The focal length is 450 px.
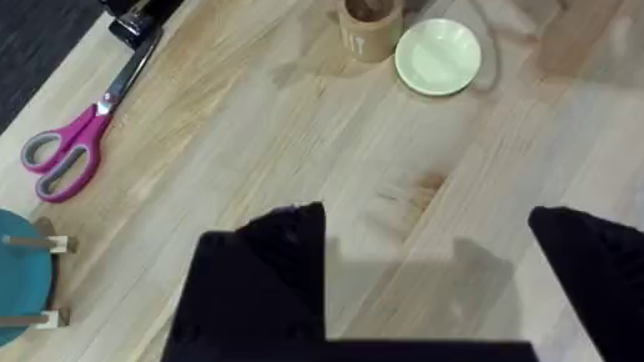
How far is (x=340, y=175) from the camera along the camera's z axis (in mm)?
425

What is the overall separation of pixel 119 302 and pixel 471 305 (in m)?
0.316

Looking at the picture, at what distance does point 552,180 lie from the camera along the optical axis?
40.0cm

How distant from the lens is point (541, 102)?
419 mm

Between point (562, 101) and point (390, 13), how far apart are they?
178mm

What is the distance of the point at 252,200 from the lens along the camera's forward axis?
0.429 metres

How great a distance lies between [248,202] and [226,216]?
2.5cm

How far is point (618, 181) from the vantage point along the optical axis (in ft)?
1.290

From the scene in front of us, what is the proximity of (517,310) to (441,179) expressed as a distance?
5.02 inches

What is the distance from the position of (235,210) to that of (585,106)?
13.25 inches

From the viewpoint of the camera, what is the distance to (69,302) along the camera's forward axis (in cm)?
42.6

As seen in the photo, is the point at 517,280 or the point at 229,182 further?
the point at 229,182

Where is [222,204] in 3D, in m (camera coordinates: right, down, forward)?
(-0.094, 0.022, 0.432)

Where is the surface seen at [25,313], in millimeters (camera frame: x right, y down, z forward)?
(-256, 115, 393)

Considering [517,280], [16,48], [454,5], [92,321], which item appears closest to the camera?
[517,280]

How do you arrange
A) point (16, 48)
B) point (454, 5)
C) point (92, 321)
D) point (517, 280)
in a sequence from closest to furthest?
point (517, 280), point (92, 321), point (454, 5), point (16, 48)

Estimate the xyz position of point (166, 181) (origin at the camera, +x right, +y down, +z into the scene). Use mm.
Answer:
(-151, 1, 444)

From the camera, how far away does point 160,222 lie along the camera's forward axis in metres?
0.435

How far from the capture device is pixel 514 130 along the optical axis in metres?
0.415

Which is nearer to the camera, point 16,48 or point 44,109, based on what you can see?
point 44,109

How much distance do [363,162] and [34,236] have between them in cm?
30.5

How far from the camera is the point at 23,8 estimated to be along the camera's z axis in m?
1.614

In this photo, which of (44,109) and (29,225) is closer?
(29,225)
